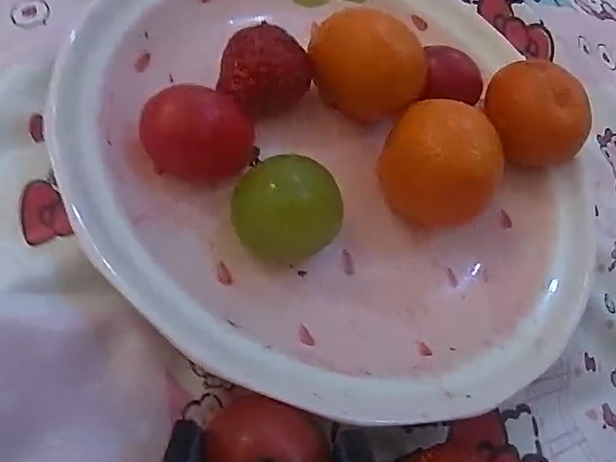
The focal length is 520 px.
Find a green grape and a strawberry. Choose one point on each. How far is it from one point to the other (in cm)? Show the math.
Green grape: pixel (285, 203), depth ≈ 14.2 cm
Strawberry: pixel (265, 67), depth ≈ 15.6 cm
Gap in the image plane ≈ 5.0 cm
Depth gap = 15.6 - 14.2 = 1.4 cm
Total distance = √(gap in the image plane² + depth gap²) = √(5.0² + 1.4²) = 5.2 cm
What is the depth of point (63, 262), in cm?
13.0
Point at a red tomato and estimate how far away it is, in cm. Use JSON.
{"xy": [195, 132], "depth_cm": 14.4}
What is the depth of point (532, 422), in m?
0.160
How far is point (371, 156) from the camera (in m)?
0.179
